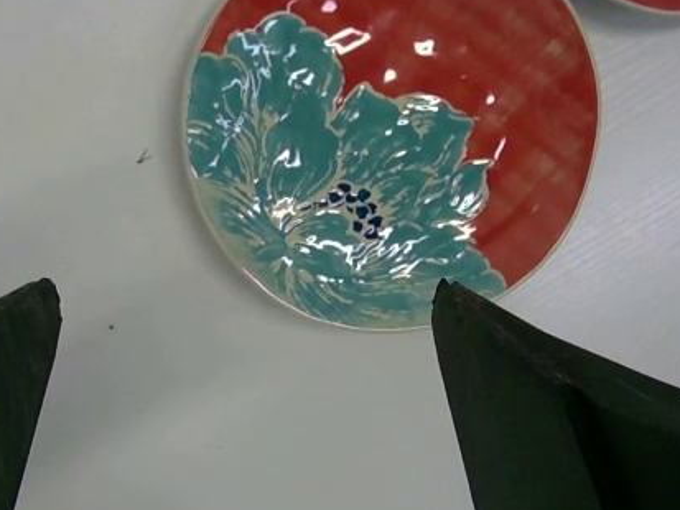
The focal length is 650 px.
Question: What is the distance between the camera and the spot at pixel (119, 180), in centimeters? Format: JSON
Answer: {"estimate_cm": 33.9}

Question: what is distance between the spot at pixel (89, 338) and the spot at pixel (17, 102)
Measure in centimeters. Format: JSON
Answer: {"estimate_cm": 13.5}

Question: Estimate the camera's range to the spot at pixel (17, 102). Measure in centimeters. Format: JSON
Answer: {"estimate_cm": 32.2}

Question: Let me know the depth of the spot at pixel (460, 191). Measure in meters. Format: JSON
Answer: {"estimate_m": 0.359}

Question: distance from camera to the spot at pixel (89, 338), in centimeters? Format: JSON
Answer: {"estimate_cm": 35.5}

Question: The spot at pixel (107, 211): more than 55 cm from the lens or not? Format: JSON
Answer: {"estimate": false}

